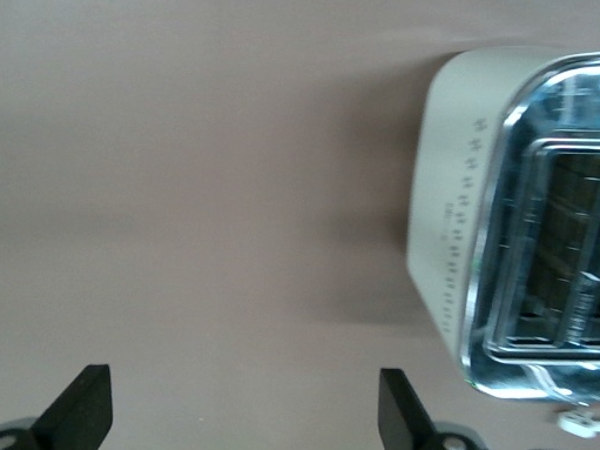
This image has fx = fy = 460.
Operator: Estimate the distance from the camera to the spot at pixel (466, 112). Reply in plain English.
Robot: The camera sees the spot at pixel (466, 112) at a depth of 12.9 inches.
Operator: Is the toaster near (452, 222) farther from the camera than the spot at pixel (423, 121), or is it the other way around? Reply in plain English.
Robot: When the toaster near (452, 222) and the spot at pixel (423, 121) are compared by camera distance, the farther is the spot at pixel (423, 121).
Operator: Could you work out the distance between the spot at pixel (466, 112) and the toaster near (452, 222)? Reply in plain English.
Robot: The real-world distance between the spot at pixel (466, 112) and the toaster near (452, 222) is approximately 3.2 inches.
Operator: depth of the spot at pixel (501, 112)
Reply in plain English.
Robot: By my estimate, the spot at pixel (501, 112) is 11.0 inches from the camera.
